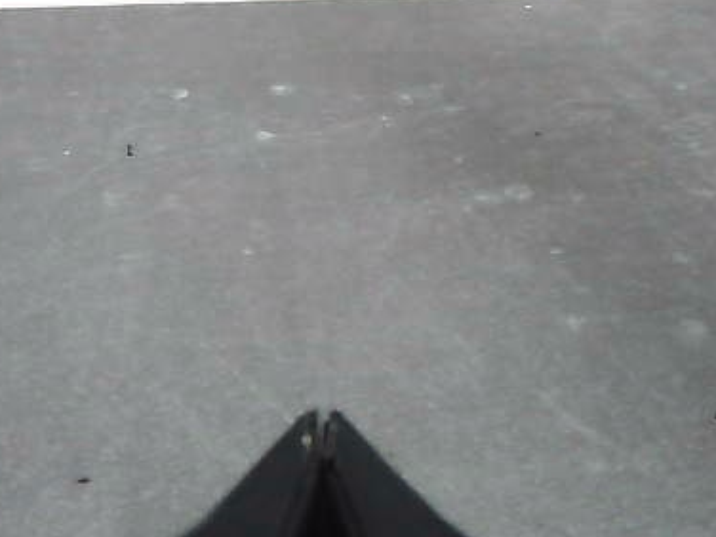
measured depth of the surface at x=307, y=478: 108 mm
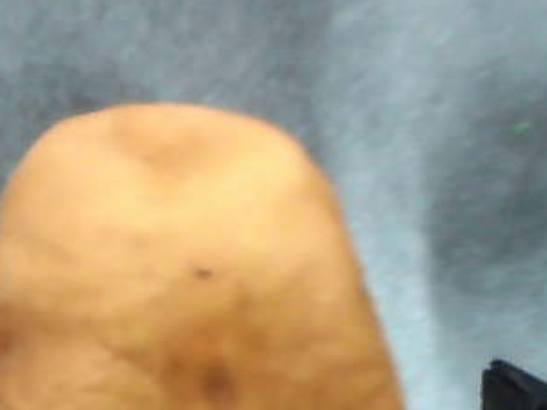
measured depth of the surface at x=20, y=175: 129 mm
